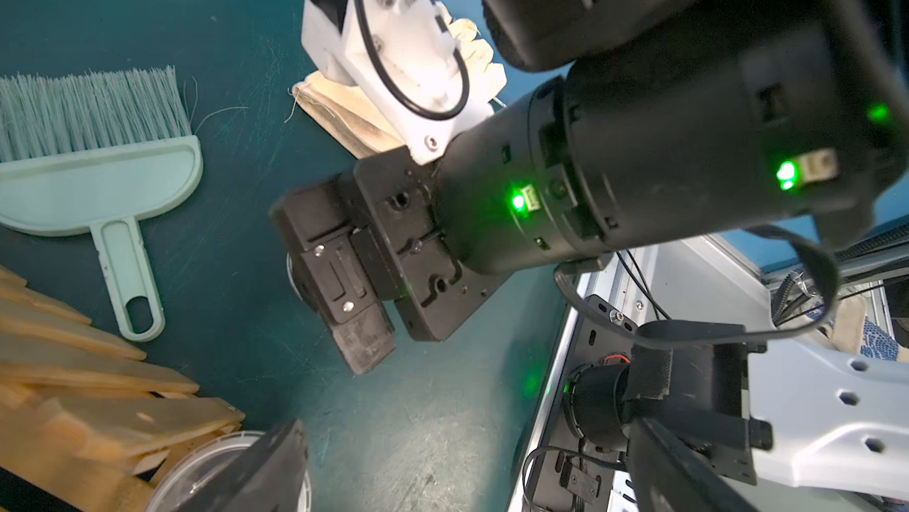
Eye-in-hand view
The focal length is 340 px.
Query: Sideways adjustment for the beige woven cloth at (339, 105)?
Result: 115 mm to the left
Query: Does the mint-green plastic brush at (93, 145) sit on the left-hand side of the gripper in this picture? Answer yes or no.
Result: yes
Query: If the end effector travels 340 mm straight along where it's pointed, does it stop short of the mint-green plastic brush at (93, 145)? Answer yes or no.
Result: no
Query: Give the along-axis distance from the fingertip plane to the beige woven cloth at (339, 105).
Result: about 263 mm
